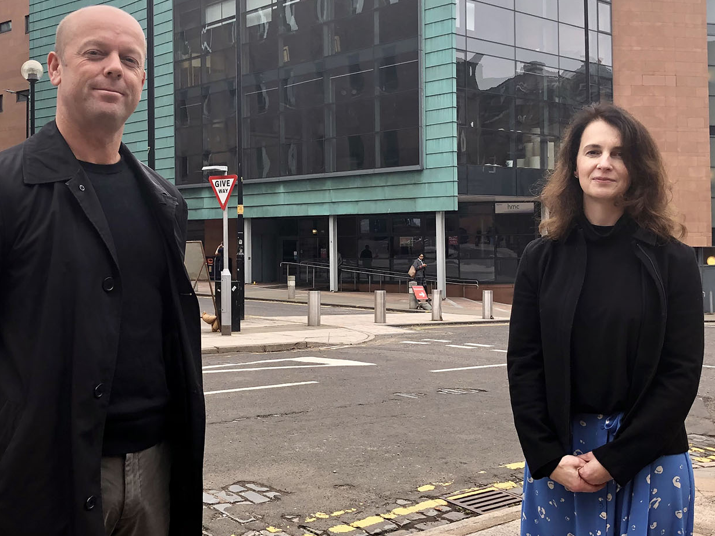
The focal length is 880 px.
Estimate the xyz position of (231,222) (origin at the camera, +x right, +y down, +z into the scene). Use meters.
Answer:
(-5.96, -2.16, 41.50)

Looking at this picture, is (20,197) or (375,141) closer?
(20,197)

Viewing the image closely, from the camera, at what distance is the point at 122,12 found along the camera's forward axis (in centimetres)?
256

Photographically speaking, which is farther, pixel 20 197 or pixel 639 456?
pixel 639 456

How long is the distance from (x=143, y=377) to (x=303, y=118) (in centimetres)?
3217

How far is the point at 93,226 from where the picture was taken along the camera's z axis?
2424mm

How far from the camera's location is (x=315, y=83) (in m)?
33.4

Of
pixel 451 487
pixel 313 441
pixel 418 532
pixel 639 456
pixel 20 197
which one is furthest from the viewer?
pixel 313 441

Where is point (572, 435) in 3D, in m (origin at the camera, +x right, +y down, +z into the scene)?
(0.76, 0.59, 3.13)

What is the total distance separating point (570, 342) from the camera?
309cm

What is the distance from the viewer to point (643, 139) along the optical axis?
10.7ft

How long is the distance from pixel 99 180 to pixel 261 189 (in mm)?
33899

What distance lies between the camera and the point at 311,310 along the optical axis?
801 inches

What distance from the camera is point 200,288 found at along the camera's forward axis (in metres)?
35.2

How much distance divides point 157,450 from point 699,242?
3807 cm

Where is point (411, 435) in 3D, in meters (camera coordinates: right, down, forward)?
(0.52, 1.60, 8.51)

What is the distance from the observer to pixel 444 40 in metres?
29.0

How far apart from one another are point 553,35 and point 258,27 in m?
12.0

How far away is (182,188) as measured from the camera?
3950cm

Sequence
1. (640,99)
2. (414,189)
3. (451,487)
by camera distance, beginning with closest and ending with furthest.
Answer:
(451,487) < (414,189) < (640,99)

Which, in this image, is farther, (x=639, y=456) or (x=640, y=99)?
(x=640, y=99)

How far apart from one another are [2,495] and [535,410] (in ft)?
5.83

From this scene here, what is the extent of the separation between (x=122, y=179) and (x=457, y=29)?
27.8m
